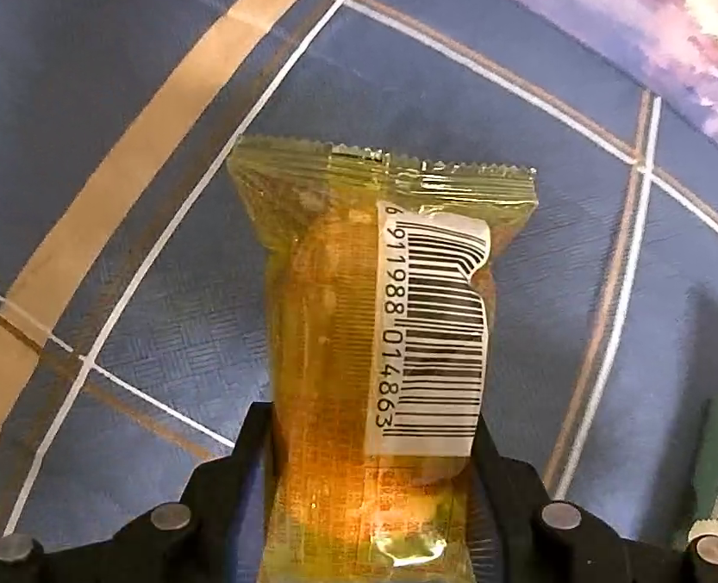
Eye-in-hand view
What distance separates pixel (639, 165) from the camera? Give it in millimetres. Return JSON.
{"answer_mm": 263}
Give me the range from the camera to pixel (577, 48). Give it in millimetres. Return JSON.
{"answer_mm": 279}
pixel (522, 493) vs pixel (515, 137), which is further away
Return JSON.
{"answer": "pixel (515, 137)"}
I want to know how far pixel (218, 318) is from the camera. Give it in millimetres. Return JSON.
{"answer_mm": 191}
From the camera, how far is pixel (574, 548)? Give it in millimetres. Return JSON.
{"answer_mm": 67}
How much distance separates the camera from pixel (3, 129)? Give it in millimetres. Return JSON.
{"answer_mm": 190}
